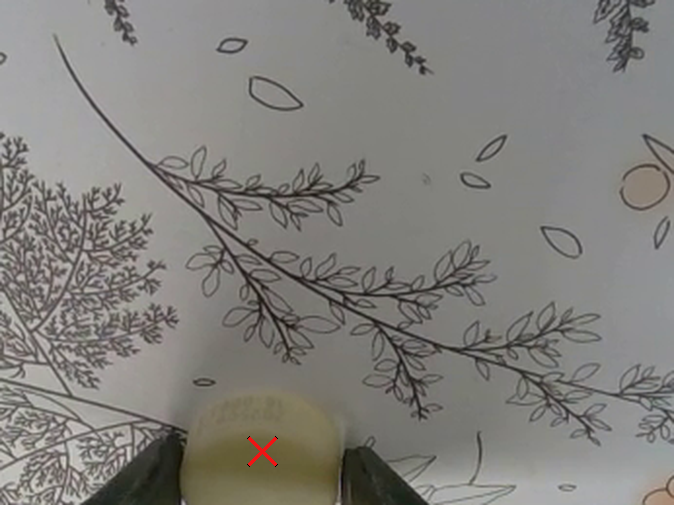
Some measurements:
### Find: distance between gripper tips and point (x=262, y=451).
1.1 cm

